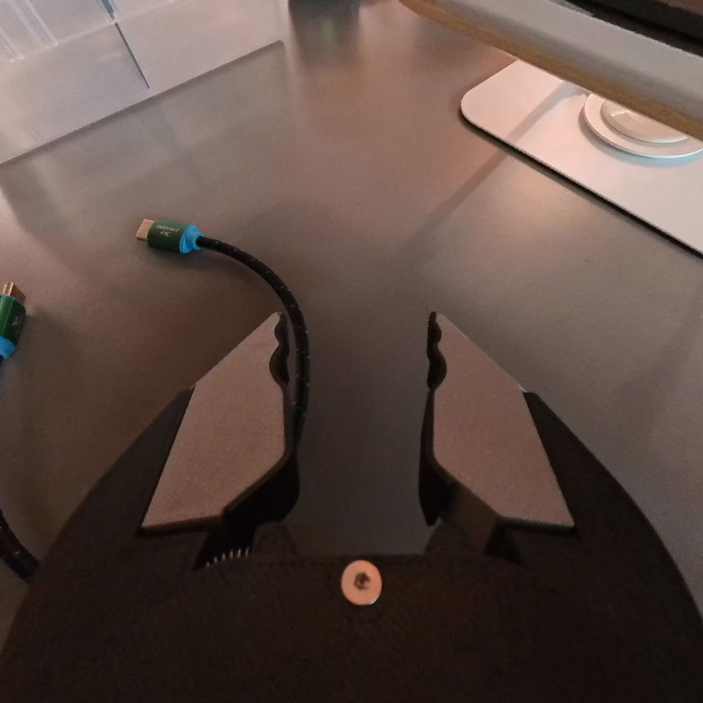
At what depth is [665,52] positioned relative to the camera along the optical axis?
0.121 metres

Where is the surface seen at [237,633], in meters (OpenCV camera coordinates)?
(-0.015, 0.037, 0.046)

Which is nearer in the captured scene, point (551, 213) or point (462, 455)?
point (462, 455)

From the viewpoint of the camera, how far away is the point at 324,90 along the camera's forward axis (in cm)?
28.5

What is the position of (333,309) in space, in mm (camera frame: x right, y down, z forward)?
(-10, -24, 195)

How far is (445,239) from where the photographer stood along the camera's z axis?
0.211 m

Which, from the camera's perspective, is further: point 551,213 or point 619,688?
point 551,213

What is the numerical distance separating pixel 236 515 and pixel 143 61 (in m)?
0.360

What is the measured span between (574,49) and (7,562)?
12.13 inches

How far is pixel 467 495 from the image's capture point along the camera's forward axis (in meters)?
0.066

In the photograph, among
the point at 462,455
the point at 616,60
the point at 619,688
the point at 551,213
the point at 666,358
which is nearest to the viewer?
the point at 619,688

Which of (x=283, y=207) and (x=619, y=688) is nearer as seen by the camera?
(x=619, y=688)

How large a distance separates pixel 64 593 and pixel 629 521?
0.308ft

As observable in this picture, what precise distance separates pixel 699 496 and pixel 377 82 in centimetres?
34.6

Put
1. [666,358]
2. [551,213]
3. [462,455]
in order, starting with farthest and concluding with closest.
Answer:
[551,213] → [666,358] → [462,455]

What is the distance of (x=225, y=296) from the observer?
20.3 centimetres

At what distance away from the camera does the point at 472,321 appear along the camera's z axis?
187mm

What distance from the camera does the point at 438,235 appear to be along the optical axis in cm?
21.3

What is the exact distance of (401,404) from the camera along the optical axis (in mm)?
170

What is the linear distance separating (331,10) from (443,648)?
0.484 meters

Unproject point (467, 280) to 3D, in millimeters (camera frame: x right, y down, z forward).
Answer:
(68, -42, 198)

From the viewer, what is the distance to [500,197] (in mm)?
223

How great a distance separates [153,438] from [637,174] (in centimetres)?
30.4
